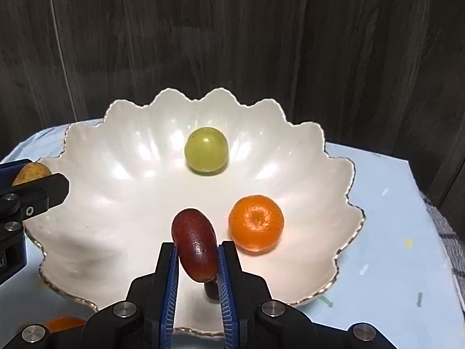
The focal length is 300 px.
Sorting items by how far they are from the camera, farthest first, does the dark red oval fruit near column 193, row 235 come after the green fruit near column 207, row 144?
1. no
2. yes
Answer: 2
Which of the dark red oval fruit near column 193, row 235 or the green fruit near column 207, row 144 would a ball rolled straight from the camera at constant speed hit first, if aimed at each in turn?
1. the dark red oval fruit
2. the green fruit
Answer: 1
